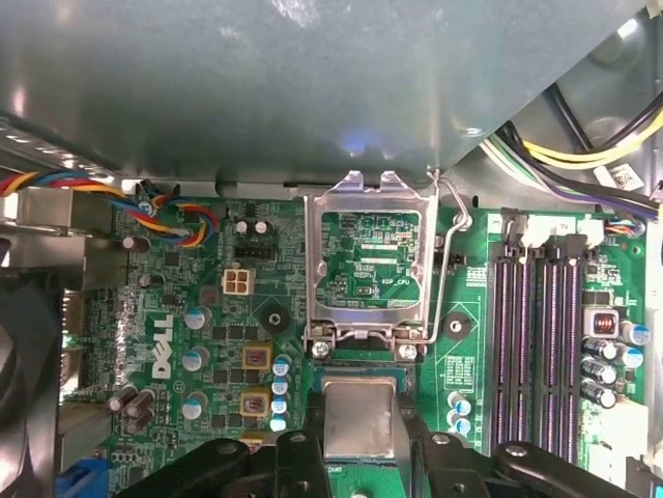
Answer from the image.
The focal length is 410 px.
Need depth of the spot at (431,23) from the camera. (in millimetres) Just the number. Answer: 58
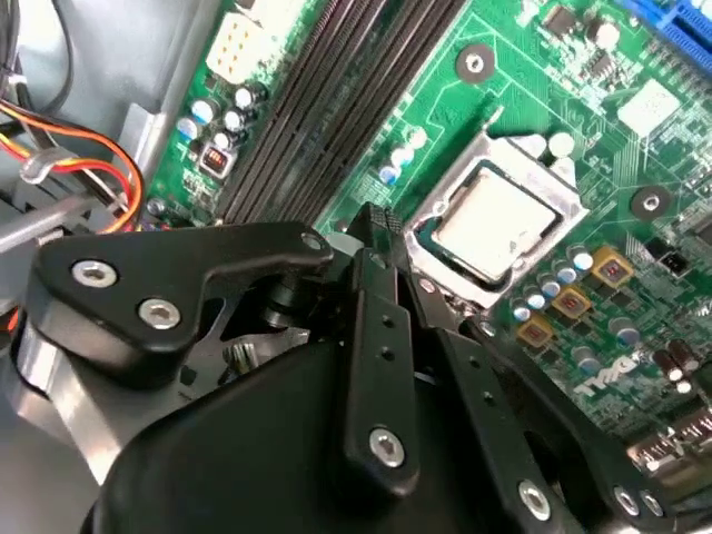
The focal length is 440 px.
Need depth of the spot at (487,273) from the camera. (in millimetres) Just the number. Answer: 165
